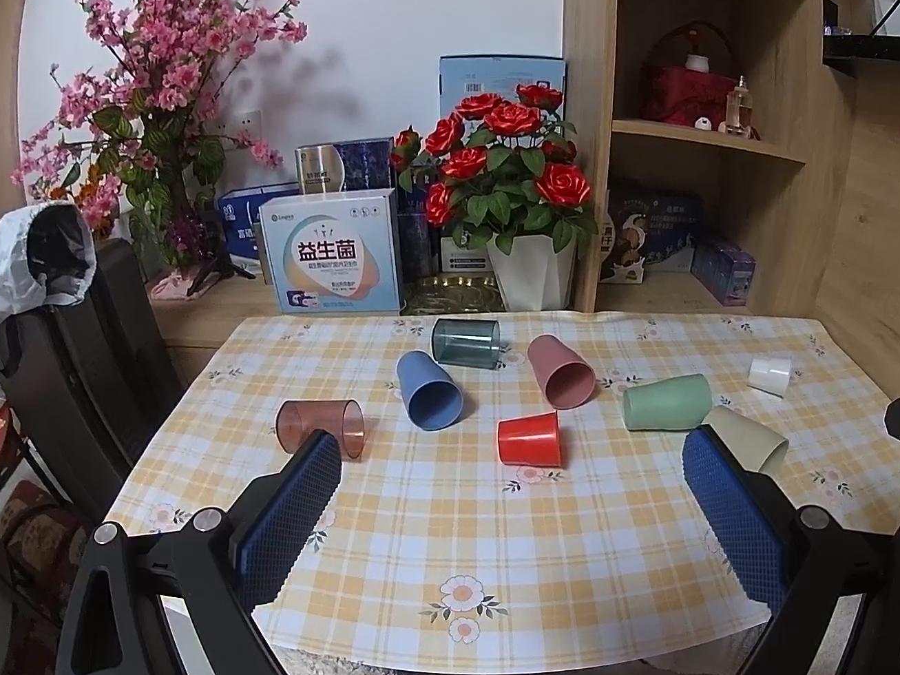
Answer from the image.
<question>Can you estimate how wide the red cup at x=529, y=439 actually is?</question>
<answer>7.0 cm, roughly.</answer>
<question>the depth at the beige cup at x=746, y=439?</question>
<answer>About 41.8 cm.</answer>
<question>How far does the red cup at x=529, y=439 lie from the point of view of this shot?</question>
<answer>I'd say 44.1 cm.</answer>
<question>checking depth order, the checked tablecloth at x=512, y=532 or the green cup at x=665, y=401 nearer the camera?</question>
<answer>That's the checked tablecloth.</answer>
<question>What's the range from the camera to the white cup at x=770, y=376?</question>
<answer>About 55.5 cm from the camera.</answer>
